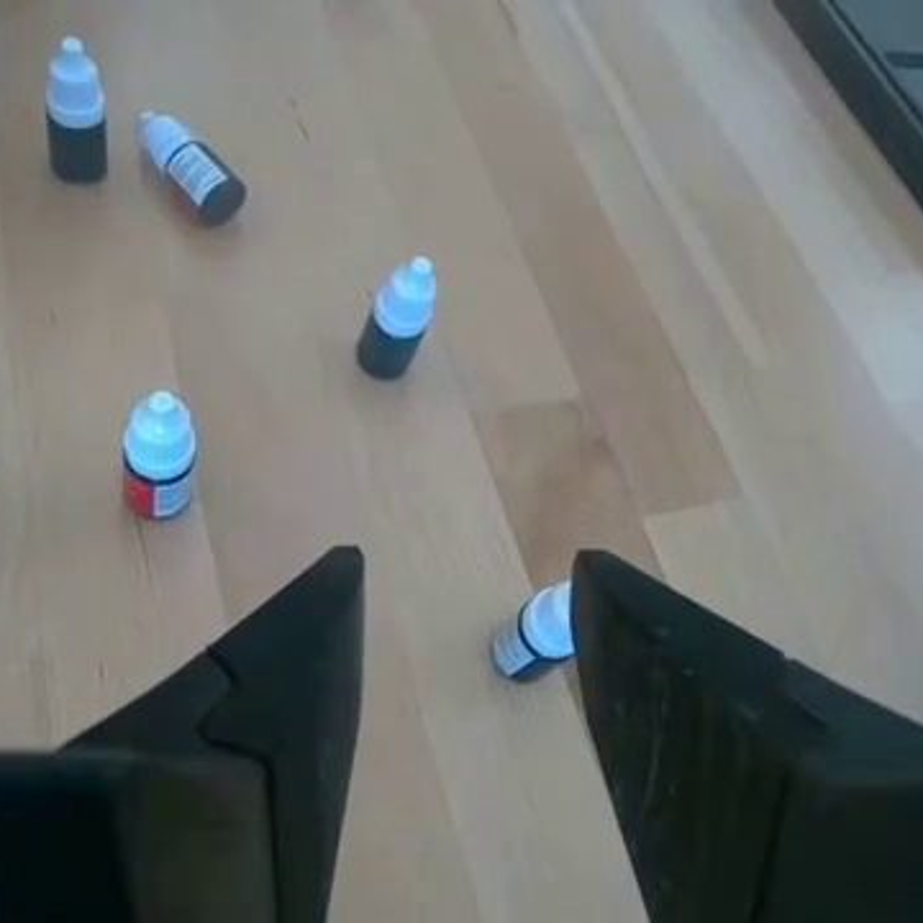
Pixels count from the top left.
Do you know how wide the white cap near x=157, y=444 is?
Answer:
Approx. 1.7 centimetres.
Depth of the white cap near x=157, y=444 from the viewer?
Answer:
Approx. 20.8 centimetres.
If you stretched a string from the tiny bottle near x=203, y=178 straight to the white cap near x=157, y=444, how long would it be?
Answer:
Approx. 11.9 centimetres.
